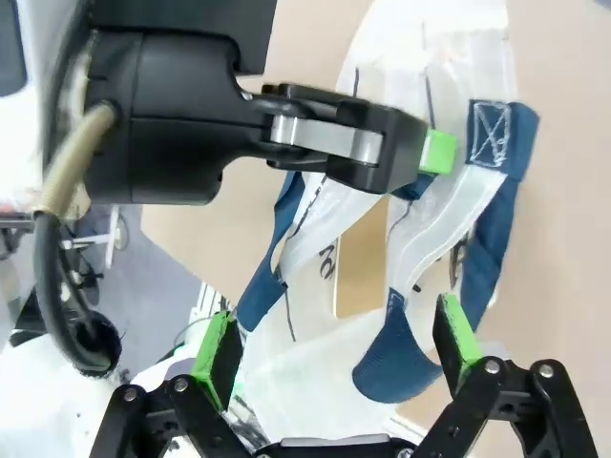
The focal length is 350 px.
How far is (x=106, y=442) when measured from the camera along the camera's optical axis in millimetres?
72

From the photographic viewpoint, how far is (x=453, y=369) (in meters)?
0.11

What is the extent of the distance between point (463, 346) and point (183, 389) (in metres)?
0.09

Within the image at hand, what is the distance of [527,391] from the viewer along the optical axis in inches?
3.29

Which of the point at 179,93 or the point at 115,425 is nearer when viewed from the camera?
the point at 115,425

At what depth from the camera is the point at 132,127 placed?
10.8 centimetres

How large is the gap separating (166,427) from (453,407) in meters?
0.09

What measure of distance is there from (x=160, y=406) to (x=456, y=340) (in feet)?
0.33

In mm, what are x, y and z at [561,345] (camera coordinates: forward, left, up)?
(298, -292, -119)

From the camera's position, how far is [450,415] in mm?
75

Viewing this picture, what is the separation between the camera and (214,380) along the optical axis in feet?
0.34

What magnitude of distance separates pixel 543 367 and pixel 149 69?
163mm

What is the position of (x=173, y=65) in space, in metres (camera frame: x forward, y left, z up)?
(0.105, 0.044, 0.061)

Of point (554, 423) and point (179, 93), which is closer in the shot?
point (554, 423)

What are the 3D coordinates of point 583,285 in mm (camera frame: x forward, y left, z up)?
(286, -307, -50)

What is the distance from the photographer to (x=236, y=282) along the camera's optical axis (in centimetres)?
57.1

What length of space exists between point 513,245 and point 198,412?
364 mm

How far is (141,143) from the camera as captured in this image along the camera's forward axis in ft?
0.37

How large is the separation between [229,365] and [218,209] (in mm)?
495

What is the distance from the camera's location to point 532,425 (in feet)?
0.27
